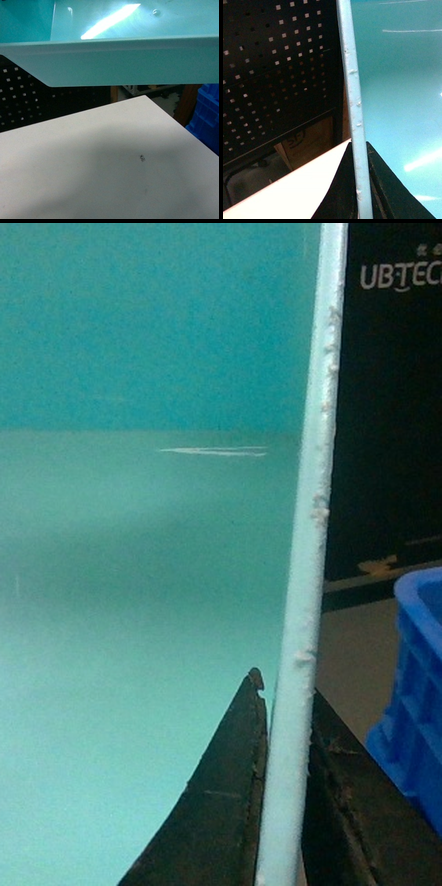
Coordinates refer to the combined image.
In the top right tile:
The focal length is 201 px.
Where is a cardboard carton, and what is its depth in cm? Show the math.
Position in the image: (309, 142)
Opposite edges: (283, 158), (333, 129)
Size in the image = sqrt((333 - 283)^2 + (158 - 129)^2) = 58 px
Actual size: about 29.3 cm
Distance from the camera = focal length * actual size / size in the image = 201 * 29.3 / 58 = 101.5 cm
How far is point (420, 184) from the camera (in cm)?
15.1
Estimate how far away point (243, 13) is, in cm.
43.5
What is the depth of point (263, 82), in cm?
56.9
